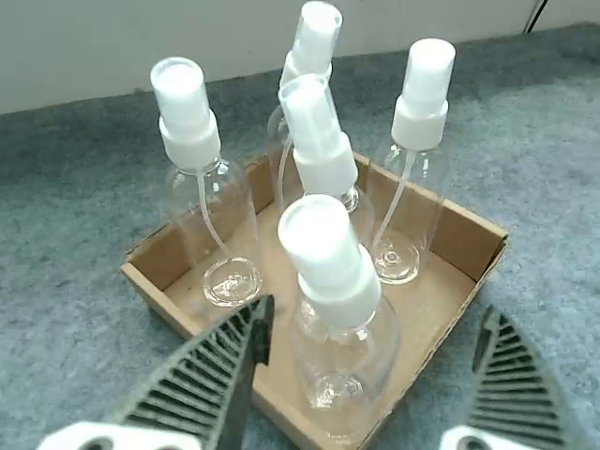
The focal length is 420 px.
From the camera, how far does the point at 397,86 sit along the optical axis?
40.5 centimetres

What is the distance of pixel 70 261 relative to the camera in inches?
11.21

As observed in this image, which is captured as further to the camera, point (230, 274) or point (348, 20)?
point (348, 20)

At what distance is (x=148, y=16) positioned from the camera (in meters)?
0.364

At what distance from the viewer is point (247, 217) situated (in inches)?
8.74

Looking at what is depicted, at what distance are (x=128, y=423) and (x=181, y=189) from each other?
0.134m

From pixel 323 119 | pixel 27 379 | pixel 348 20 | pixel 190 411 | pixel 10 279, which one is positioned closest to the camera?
pixel 190 411

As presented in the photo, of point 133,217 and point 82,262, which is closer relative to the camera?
point 82,262

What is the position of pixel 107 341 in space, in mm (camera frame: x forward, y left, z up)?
(247, 118, -68)

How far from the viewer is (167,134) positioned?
16.8 centimetres

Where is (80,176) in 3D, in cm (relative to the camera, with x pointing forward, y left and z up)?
(33.8, 18.3, 3.9)

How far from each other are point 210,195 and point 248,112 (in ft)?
0.686

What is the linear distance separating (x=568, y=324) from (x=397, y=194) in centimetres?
13.1

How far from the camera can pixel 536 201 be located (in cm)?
30.7

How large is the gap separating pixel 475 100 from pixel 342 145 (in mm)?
279

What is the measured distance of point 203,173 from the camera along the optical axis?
0.614 feet

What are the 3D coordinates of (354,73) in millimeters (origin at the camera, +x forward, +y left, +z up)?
(421, -44, 151)

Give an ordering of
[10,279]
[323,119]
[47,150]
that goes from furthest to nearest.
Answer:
[47,150], [10,279], [323,119]

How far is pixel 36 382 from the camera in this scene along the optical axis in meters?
0.232

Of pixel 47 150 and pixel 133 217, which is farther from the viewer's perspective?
pixel 47 150

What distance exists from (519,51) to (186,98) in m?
0.414

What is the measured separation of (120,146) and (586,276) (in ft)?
1.184

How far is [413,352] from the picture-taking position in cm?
23.5
